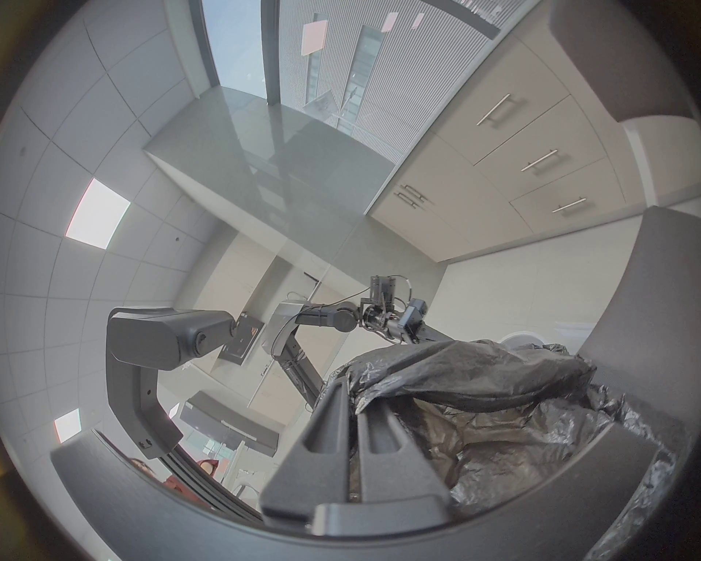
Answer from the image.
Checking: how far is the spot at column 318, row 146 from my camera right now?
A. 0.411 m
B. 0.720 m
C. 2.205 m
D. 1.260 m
D. 1.260 m
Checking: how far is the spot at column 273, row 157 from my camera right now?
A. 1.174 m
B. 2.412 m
A. 1.174 m
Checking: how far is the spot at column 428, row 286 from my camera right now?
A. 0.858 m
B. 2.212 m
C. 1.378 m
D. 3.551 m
C. 1.378 m
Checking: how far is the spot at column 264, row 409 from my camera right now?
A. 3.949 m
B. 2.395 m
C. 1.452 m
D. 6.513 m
B. 2.395 m
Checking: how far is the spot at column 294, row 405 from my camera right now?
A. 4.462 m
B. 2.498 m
B. 2.498 m
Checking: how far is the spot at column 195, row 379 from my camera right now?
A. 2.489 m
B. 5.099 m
A. 2.489 m
